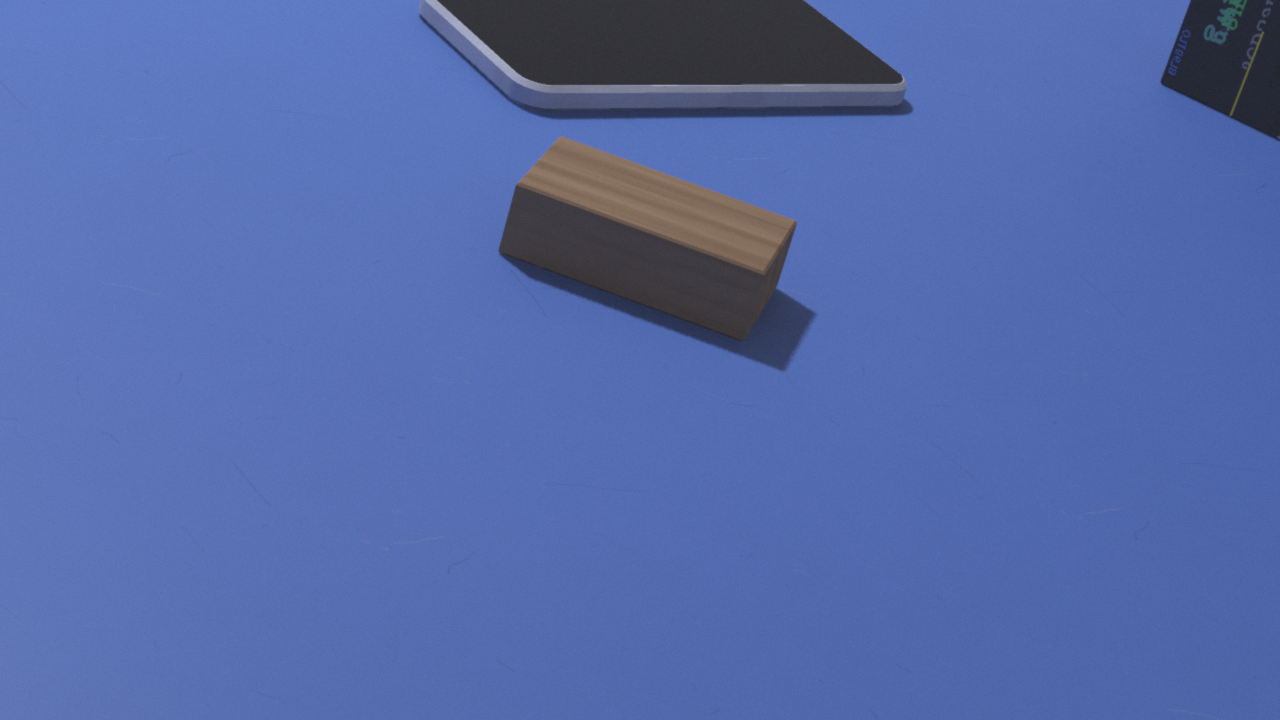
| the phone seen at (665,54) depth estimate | 871 millimetres |
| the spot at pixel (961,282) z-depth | 800 millimetres |
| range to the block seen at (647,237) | 726 millimetres |
